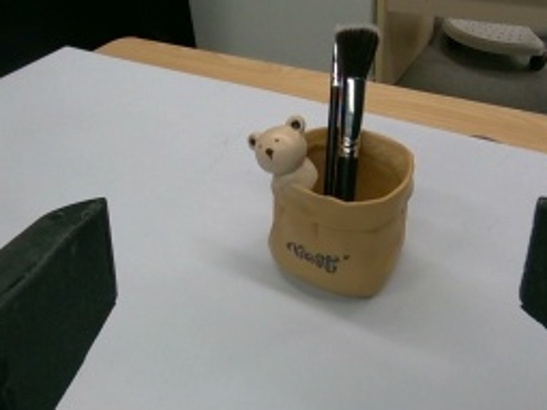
what depth is the spot at (157, 18) at
Answer:
157.2 centimetres
If I'm looking through this camera, how far away is the spot at (507, 277)?
Answer:
28.0 centimetres
Which one is less deep in the scene, the black-handled makeup brush @ (348, 108) or the spot at (466, 76)?
Answer:
the black-handled makeup brush @ (348, 108)
Depth of the spot at (382, 209) from the viewer?
Answer:
23.1 centimetres
Can you measure the spot at (507, 277) to the black-handled makeup brush @ (348, 108)?
Answer:
14.0 centimetres
Of the spot at (166, 33) and the spot at (256, 116), which sits deeper in the scene?
Answer:
the spot at (166, 33)
From the viewpoint of this shot, is the spot at (488, 245) under 18 centimetres away? Reply YES or NO.
Answer:
NO
Distance, the spot at (166, 33) to the spot at (256, 116)?
Answer:
132.3 centimetres
